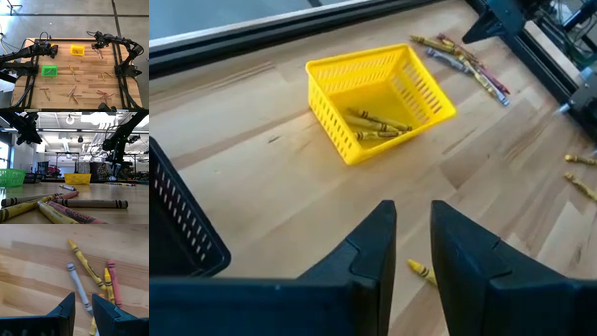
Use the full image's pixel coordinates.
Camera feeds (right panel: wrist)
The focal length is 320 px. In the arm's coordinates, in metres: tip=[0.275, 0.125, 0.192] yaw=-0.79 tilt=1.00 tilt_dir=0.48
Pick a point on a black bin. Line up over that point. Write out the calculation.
Black bin: pixel (162, 212)
Going straight down, the gripper lands at: (296, 307)
Error right in the image ≈ -0.117 m
Error up in the image ≈ 0.060 m
Image right, in the arm's axes = (cos(yaw), sin(yaw)) = (cos(-0.79), sin(-0.79)) = (0.704, -0.710)
Image up, in the arm's axes = (-sin(yaw), cos(yaw)) = (0.710, 0.704)
Move = error right × image right + error up × image up = -0.117 × (0.704, -0.710) + 0.060 × (0.710, 0.704) = (-0.040, 0.125) m
New position = tip + move = (0.275, 0.125) + (-0.040, 0.125) = (0.235, 0.250) m
Distance to move = √((-0.040)² + 0.125²) = 0.131 m
Already lined up (within 0.02 m)? 0.131 ≥ 0.02, so no
